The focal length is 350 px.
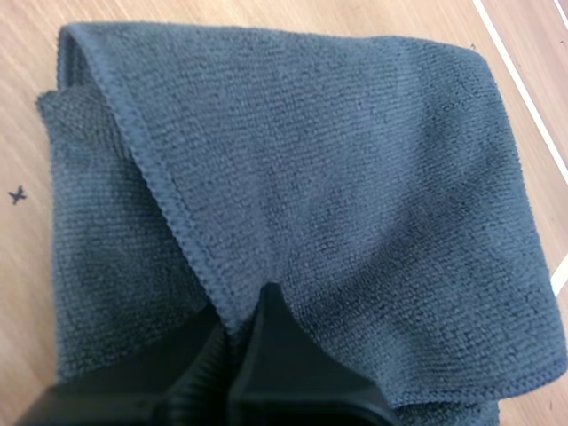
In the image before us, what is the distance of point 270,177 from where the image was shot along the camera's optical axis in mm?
115

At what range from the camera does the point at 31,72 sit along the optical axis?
11.5 cm

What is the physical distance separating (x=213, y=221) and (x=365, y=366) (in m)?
0.073

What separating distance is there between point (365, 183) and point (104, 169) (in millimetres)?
92

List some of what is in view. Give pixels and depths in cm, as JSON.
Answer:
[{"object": "dark grey cloth towel", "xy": [356, 177], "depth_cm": 13.4}]

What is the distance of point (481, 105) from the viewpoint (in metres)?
0.154

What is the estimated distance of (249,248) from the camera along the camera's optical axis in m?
0.108

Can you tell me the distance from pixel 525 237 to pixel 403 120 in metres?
0.068

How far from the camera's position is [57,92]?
106 millimetres

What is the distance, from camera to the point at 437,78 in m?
0.154

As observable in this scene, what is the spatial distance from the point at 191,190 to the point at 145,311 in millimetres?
40

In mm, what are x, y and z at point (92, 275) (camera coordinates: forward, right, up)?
(100, -58, -19)

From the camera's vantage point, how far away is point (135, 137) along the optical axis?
9.2 centimetres

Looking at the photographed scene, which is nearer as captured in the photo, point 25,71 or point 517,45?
point 25,71

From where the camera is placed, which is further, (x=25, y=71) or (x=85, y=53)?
(x=25, y=71)

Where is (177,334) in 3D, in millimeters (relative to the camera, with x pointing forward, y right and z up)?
(82, -27, -29)

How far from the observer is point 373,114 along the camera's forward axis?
136 mm

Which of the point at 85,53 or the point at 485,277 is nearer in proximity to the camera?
the point at 85,53
